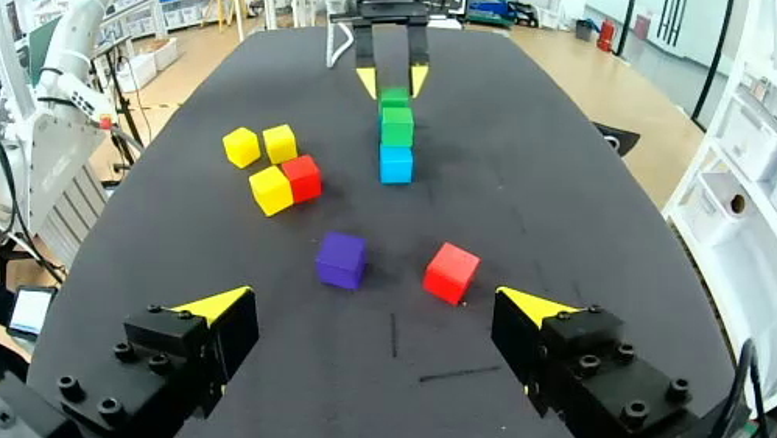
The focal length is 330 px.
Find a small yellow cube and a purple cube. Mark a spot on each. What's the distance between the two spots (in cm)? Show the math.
Small yellow cube: at (243, 153), depth ≈ 34.2 cm
Purple cube: at (340, 262), depth ≈ 22.7 cm
Gap across the image ≈ 15.4 cm
Depth gap = 34.2 - 22.7 = 11.5 cm
Distance = sqrt(gap across the image^2 + depth gap^2) = sqrt(15.4^2 + 11.5^2) = 19.2 cm
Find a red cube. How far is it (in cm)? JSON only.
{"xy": [450, 273], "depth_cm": 22.0}
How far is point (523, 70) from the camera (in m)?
0.590
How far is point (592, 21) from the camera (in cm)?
373.9
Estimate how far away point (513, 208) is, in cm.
30.6
